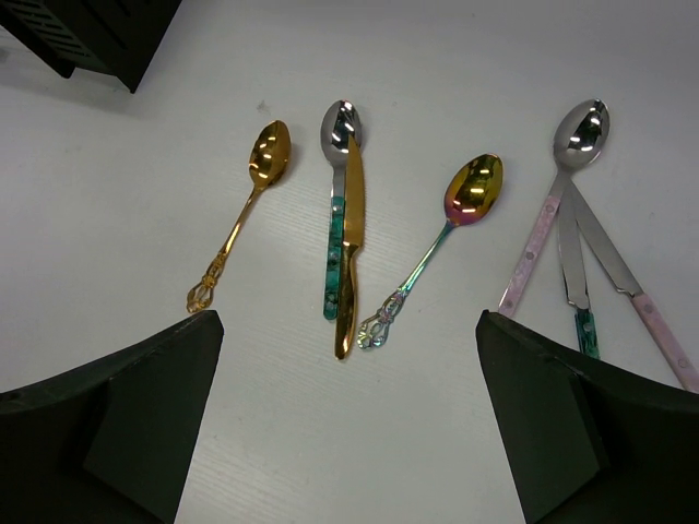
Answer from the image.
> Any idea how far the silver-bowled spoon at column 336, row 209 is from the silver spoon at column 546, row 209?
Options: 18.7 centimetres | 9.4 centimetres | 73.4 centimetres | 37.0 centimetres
18.7 centimetres
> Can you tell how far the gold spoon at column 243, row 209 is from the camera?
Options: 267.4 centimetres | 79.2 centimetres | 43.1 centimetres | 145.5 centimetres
43.1 centimetres
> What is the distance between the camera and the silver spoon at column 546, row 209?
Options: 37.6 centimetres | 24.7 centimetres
37.6 centimetres
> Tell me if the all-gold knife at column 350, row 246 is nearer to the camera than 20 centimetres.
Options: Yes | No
No
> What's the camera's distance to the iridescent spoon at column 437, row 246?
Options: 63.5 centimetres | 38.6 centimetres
38.6 centimetres
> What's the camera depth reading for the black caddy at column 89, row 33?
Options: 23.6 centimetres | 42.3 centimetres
42.3 centimetres
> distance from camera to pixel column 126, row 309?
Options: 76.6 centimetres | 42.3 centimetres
42.3 centimetres
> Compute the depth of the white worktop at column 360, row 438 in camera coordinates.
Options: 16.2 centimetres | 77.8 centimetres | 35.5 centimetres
35.5 centimetres
